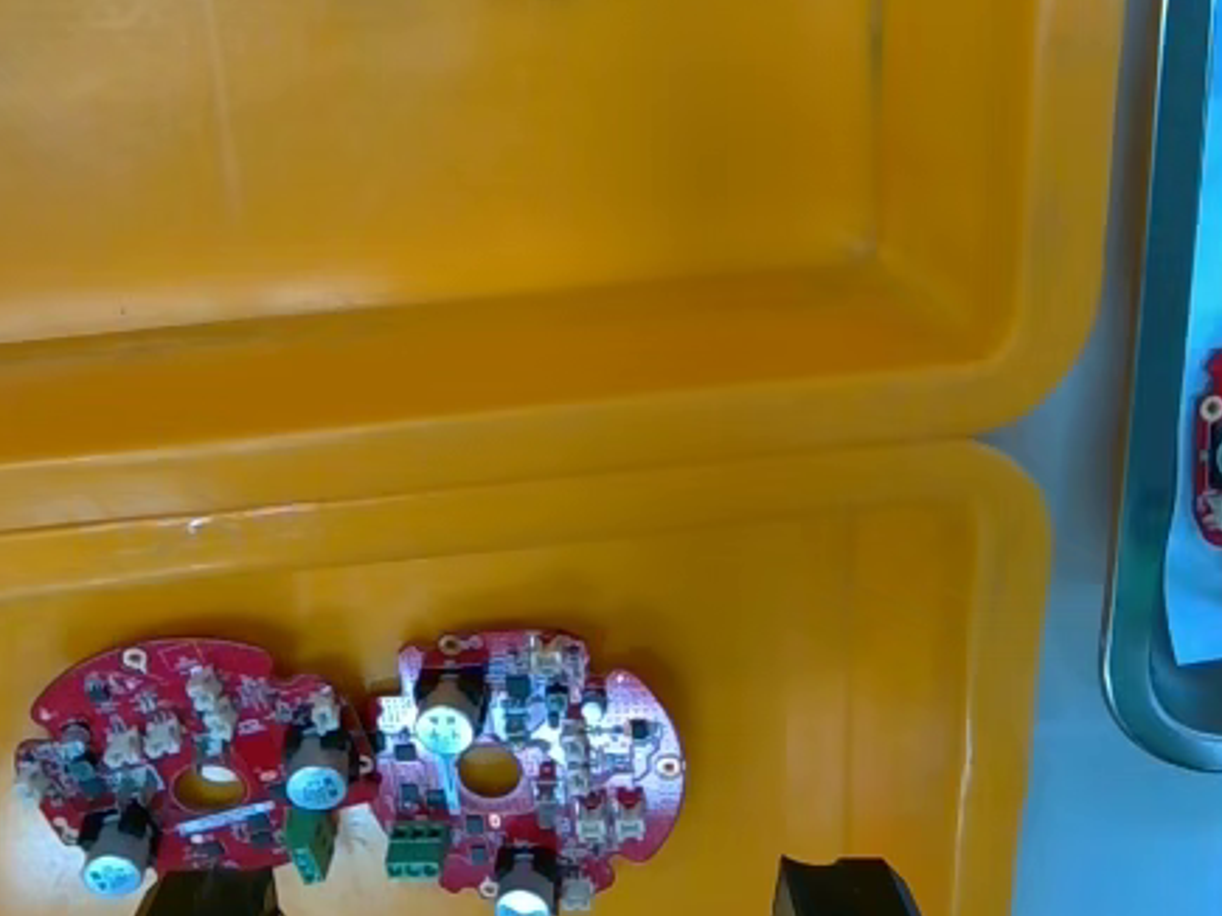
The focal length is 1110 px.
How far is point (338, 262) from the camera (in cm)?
26.5
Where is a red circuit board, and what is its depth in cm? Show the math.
Location: (203, 746)
Opposite edges: (15, 763), (368, 745)
Span in pixels = sqrt((368 - 15)^2 + (763 - 745)^2) = 353 px
Physical span: about 9.3 cm
Distance = focal length * physical span / span in pixels = 1110 * 9.3 / 353 = 29.2 cm
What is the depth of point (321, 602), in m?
0.295
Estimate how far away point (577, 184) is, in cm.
26.3
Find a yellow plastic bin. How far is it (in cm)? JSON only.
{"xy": [835, 57], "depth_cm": 25.7}
